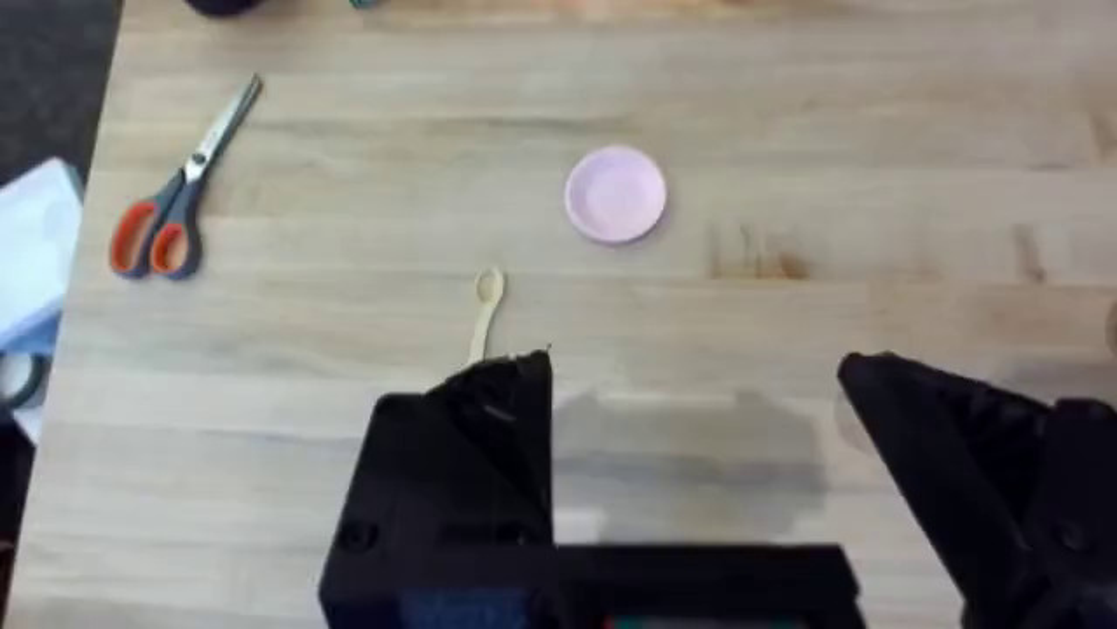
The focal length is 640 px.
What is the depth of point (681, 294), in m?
0.483
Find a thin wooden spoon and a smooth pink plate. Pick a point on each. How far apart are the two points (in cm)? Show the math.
Thin wooden spoon: at (486, 306), depth ≈ 49.8 cm
Smooth pink plate: at (615, 193), depth ≈ 49.7 cm
Gap in the image plane ≈ 13.4 cm
Depth gap = 49.8 − 49.7 = 0.1 cm
Total distance = √(gap in the image plane² + depth gap²) = √(13.4² + 0.1²) = 13.4 cm
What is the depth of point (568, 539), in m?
0.457
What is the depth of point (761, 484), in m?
0.451
